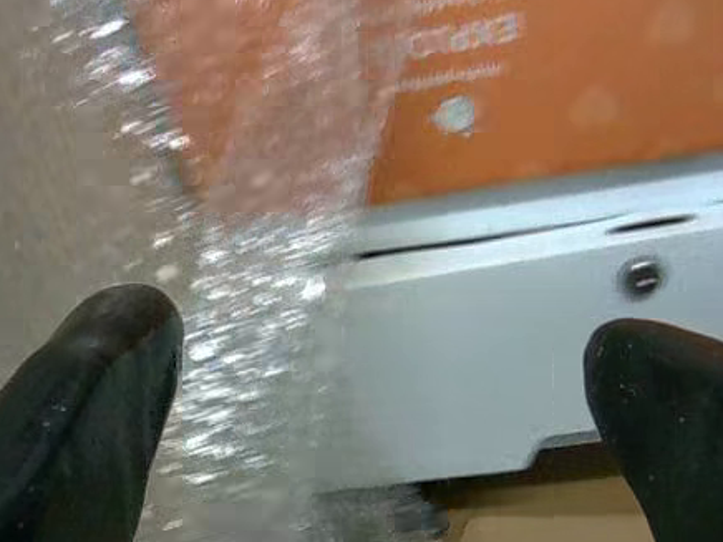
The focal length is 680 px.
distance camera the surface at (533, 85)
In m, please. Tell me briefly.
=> The camera sees the surface at (533, 85) at a depth of 0.317m.
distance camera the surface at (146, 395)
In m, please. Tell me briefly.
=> The camera sees the surface at (146, 395) at a depth of 0.085m.
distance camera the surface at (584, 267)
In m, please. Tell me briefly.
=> The camera sees the surface at (584, 267) at a depth of 0.338m.
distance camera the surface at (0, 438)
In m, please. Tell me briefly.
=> The camera sees the surface at (0, 438) at a depth of 0.061m.
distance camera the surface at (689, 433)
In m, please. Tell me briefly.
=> The camera sees the surface at (689, 433) at a depth of 0.077m.
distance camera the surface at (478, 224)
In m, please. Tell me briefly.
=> The camera sees the surface at (478, 224) at a depth of 0.365m.
